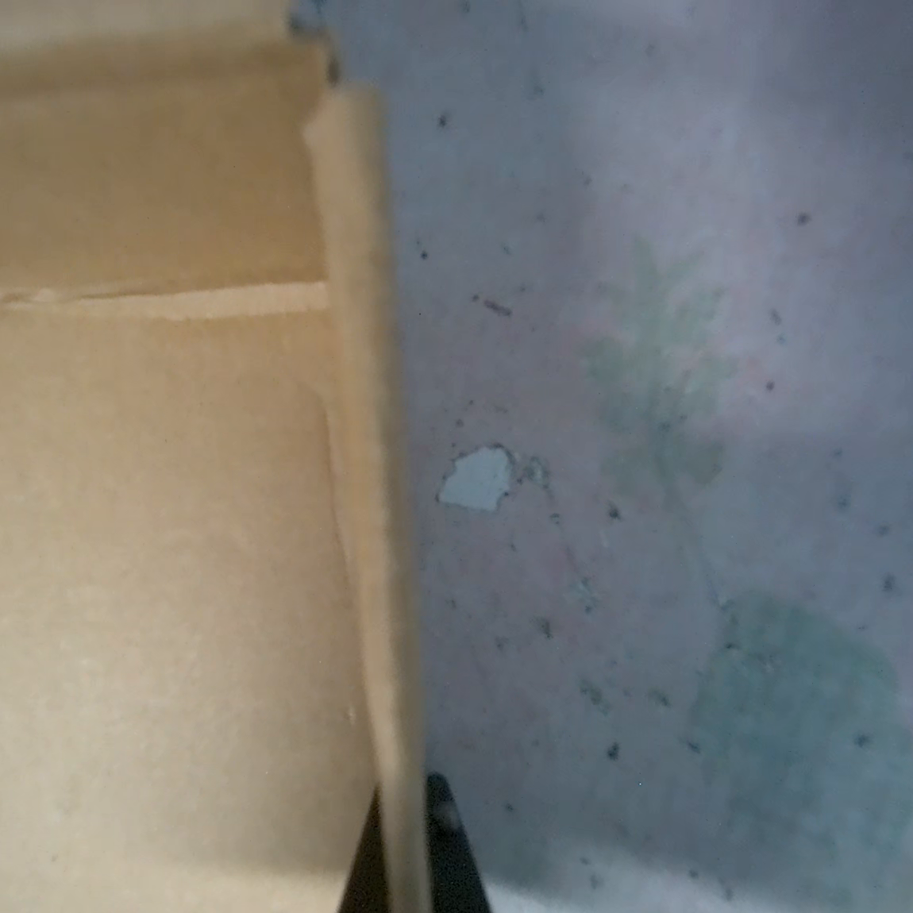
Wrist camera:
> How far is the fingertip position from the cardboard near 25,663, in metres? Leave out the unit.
0.070
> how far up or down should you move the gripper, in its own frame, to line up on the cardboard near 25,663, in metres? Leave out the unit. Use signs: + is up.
0.020
